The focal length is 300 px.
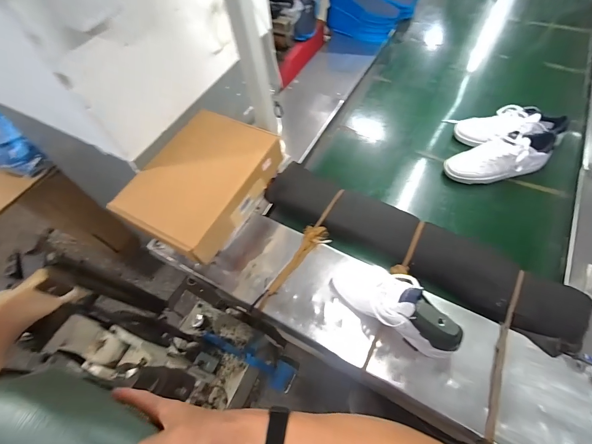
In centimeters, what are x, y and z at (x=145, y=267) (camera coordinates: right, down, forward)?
(-77.6, 23.5, 157.7)

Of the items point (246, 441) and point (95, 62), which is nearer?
point (246, 441)

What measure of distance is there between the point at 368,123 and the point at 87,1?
0.844 metres

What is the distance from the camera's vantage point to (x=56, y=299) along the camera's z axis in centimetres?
45.8

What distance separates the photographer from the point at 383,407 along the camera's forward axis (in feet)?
3.831

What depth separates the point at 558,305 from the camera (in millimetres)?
662

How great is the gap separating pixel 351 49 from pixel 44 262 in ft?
4.295

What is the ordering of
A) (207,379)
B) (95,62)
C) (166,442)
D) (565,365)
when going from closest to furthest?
1. (166,442)
2. (95,62)
3. (565,365)
4. (207,379)

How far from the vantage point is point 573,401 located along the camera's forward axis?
1.980 ft

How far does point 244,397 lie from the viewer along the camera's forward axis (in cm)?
126.8

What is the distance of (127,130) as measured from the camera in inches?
28.04

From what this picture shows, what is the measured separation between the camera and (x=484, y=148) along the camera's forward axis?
2.980 ft

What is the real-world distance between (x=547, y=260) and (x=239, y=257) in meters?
0.821

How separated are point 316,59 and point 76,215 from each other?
1.304 metres

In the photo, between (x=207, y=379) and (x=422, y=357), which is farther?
(x=207, y=379)

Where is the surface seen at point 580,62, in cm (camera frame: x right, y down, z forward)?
(113.0, -63.2, 120.8)

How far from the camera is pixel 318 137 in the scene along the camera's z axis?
41.08 inches

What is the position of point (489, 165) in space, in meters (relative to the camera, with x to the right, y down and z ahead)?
(0.572, -0.166, 0.897)

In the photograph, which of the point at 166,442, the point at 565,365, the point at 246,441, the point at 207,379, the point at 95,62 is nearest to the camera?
the point at 166,442

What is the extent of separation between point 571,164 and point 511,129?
21.5 cm

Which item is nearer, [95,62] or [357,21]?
[95,62]

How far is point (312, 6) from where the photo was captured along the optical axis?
1.350 meters

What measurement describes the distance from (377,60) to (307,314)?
107.3 centimetres
